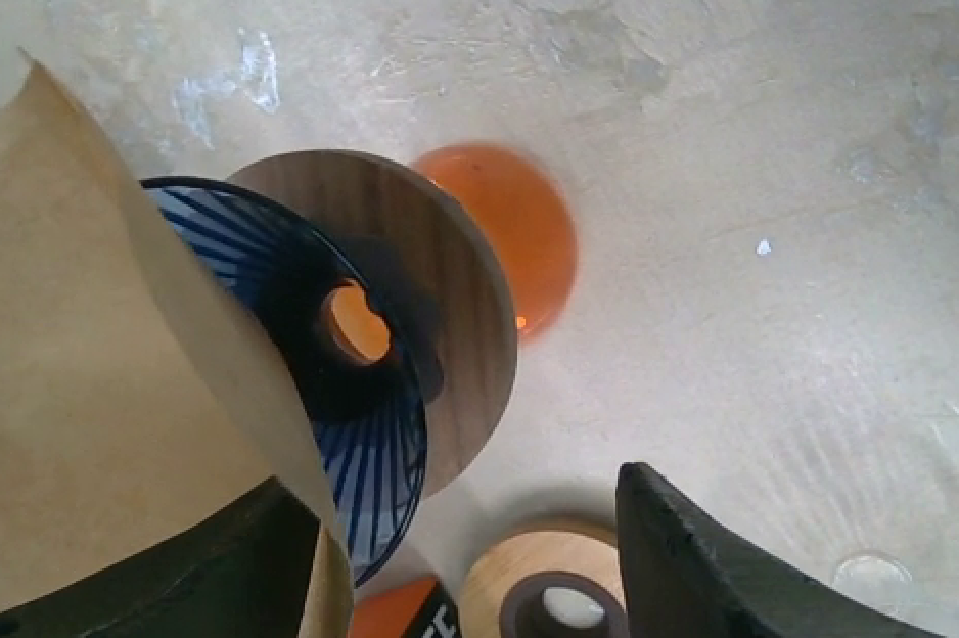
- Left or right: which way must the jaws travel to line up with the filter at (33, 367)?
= left
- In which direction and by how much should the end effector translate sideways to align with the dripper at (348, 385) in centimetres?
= 4 left
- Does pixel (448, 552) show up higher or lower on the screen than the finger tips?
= lower
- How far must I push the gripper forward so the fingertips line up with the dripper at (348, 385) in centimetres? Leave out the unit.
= 7
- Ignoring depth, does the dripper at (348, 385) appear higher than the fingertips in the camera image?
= yes
